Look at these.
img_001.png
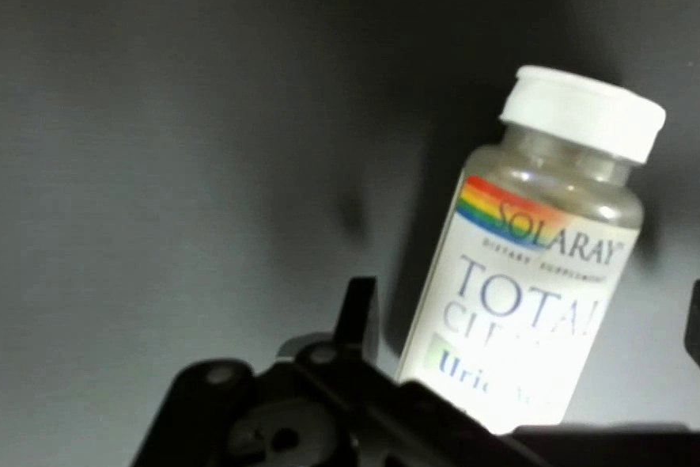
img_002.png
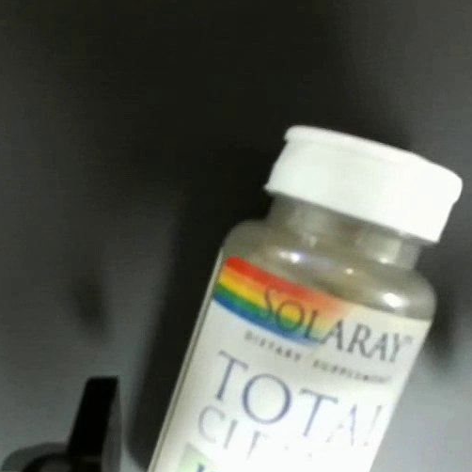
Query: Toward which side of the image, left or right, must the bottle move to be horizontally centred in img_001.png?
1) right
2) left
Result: 2)
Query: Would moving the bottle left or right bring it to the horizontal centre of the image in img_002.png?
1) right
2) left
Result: 2)
